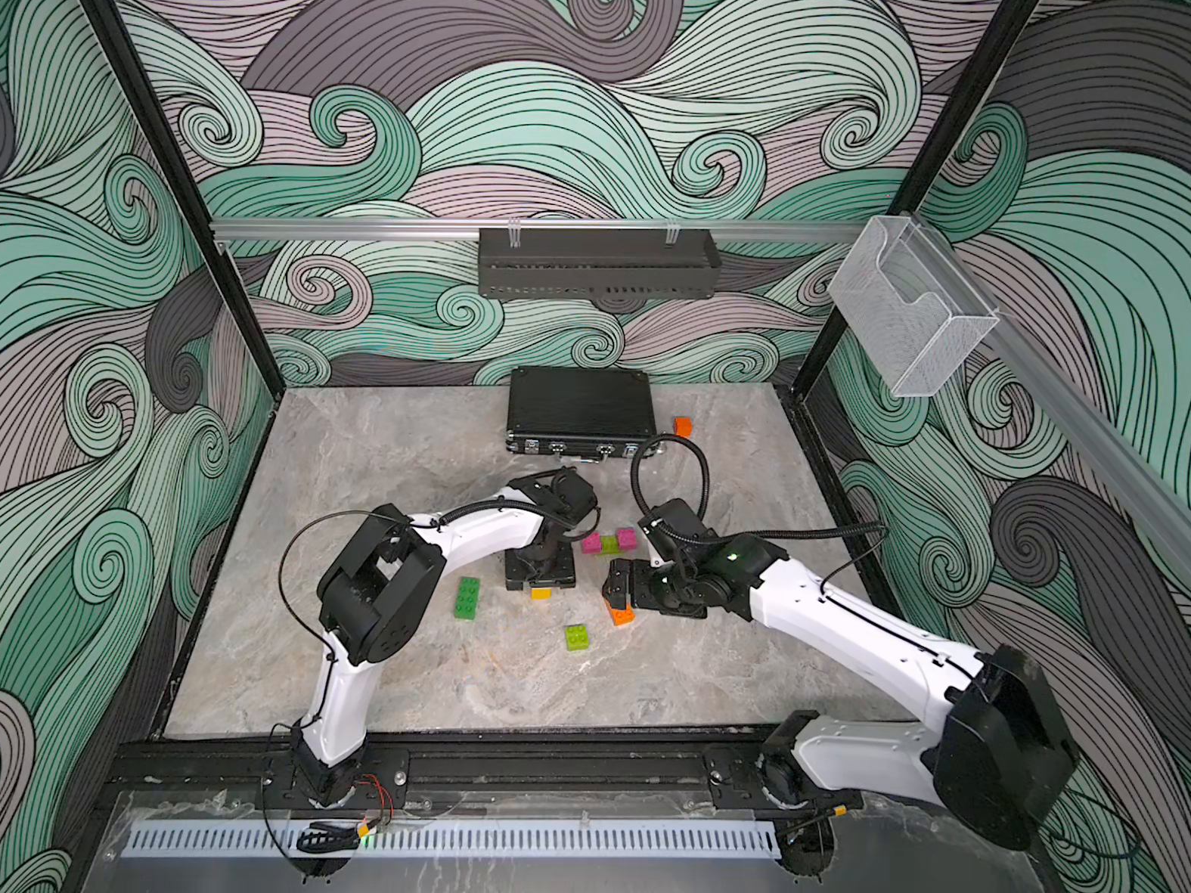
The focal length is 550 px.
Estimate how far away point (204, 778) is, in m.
0.766
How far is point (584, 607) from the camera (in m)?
0.912
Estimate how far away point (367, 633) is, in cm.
50.6
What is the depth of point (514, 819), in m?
0.721
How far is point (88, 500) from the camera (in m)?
0.731
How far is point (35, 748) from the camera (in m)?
0.646
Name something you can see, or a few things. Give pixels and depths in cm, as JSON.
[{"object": "white slotted cable duct", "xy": [586, 838], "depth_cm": 71.1}, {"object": "dark green long lego brick", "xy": [469, 593], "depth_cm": 91.0}, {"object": "lime green small lego brick", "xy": [576, 637], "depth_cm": 86.3}]
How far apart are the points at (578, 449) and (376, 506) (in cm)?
40.7
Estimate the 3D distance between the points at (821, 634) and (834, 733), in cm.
18.6
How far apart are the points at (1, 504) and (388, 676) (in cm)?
52.9
